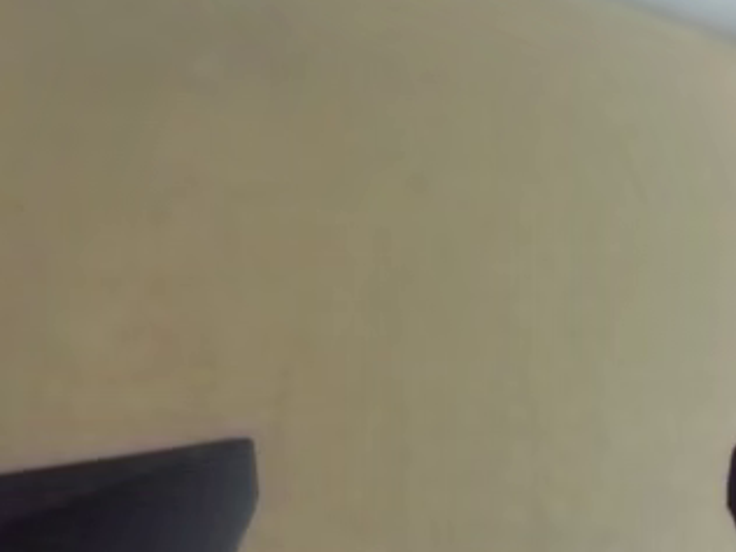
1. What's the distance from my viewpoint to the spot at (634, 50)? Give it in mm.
561
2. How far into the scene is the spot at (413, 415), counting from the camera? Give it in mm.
353
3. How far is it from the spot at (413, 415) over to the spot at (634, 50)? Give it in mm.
359
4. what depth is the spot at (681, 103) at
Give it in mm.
538
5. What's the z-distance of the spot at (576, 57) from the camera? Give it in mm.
534
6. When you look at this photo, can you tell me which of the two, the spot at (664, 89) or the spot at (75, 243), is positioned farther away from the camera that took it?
spot at (664, 89)
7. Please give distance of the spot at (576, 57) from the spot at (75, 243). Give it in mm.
359
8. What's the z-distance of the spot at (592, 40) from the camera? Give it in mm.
553
